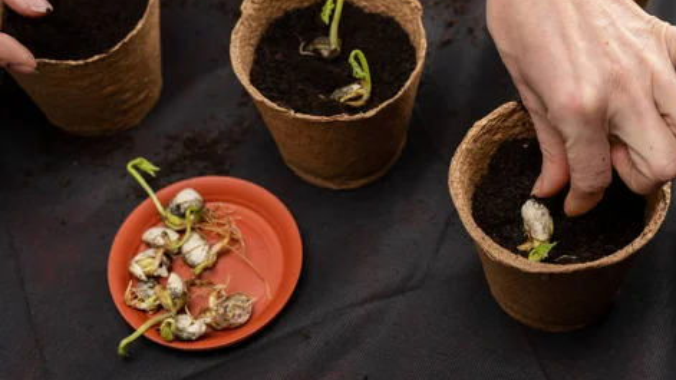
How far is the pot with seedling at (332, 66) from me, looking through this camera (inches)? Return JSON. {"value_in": 28.4}
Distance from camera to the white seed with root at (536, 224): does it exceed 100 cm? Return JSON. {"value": false}
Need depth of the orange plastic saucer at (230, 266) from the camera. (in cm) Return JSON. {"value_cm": 70.1}
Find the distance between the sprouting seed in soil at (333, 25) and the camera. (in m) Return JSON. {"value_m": 0.726}
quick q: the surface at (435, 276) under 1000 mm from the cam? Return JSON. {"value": true}
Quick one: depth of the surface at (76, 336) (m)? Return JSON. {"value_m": 0.681}
